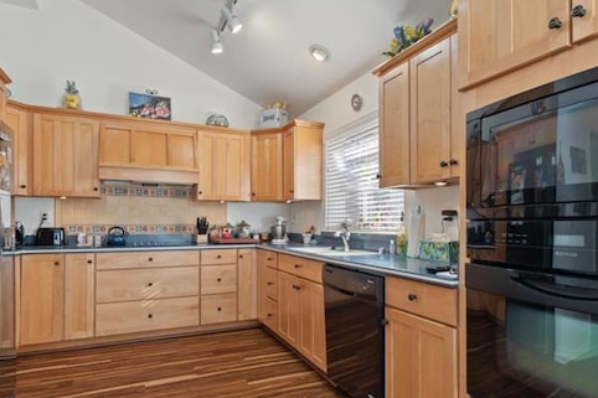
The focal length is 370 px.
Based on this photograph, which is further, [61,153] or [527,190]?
[61,153]

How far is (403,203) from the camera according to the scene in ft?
9.45

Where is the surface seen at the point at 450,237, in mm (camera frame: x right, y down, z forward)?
(942, 243, 2275)

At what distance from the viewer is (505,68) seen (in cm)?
144

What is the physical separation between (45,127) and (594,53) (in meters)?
4.16

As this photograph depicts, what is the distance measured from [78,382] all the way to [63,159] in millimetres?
2146

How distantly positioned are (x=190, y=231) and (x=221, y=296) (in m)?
0.97

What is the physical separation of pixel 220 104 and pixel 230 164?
835 millimetres

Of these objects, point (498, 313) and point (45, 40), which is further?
point (45, 40)

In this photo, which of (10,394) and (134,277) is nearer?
(10,394)

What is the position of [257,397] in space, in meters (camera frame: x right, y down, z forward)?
(-0.28, 1.33, 2.37)

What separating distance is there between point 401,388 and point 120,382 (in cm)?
203

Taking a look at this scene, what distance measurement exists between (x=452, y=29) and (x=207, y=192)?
9.83 feet

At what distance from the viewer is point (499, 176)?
144 cm

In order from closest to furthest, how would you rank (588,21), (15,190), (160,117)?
(588,21) → (15,190) → (160,117)

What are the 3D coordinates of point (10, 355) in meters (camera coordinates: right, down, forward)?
(-1.77, 0.96, 2.17)

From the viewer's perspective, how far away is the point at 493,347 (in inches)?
55.1

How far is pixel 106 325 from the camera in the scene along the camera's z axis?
3385 mm

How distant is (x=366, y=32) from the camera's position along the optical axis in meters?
2.92

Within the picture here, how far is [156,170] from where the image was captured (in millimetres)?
3843

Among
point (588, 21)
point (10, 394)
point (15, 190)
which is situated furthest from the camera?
point (15, 190)

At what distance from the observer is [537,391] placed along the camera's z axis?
124 cm

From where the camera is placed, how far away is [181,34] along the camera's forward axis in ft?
12.9
